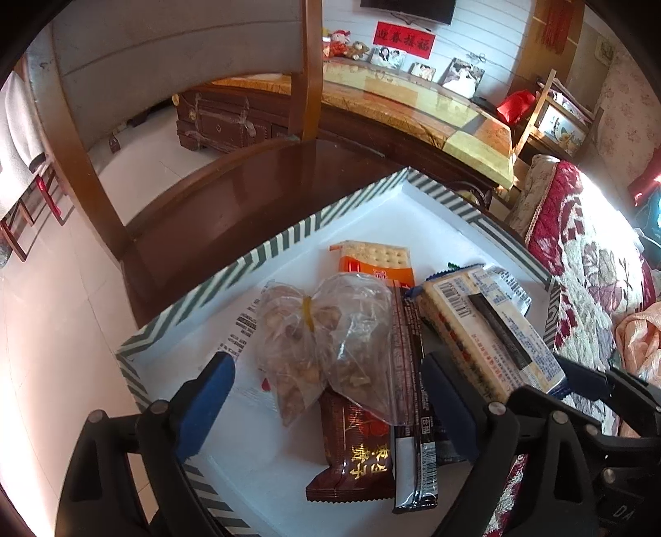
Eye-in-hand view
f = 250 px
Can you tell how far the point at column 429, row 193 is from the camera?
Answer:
25.8 cm or so.
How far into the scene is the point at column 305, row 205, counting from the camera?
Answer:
It's 25.4 cm away.
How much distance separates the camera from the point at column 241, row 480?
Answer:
Around 11.0 cm.
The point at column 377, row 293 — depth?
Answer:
Somewhere near 12.4 cm.
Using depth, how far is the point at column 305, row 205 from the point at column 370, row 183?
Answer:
They're about 9.5 cm apart.
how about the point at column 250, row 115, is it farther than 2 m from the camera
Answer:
no
